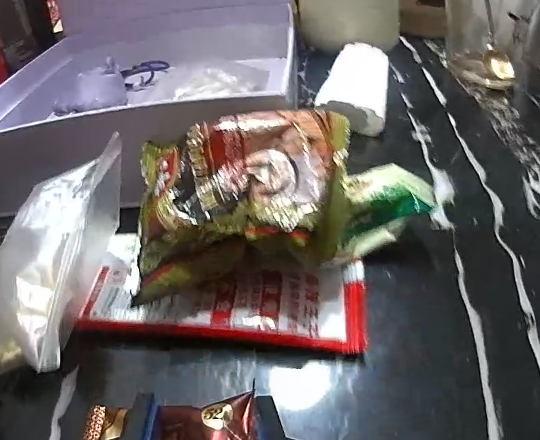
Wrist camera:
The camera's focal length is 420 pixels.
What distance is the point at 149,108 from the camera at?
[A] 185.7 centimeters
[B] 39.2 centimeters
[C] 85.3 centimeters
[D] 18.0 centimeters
[D] 18.0 centimeters

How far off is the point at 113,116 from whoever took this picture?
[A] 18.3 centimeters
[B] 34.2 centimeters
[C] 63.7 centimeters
[A] 18.3 centimeters

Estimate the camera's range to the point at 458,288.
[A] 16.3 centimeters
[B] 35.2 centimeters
[A] 16.3 centimeters

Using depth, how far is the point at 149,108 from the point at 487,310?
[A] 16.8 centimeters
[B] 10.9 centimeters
[A] 16.8 centimeters

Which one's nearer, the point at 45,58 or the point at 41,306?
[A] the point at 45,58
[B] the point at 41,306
[B] the point at 41,306

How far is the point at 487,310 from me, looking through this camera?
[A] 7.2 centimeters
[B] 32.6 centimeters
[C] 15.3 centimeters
[C] 15.3 centimeters

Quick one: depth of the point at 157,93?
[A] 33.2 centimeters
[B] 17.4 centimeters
[A] 33.2 centimeters

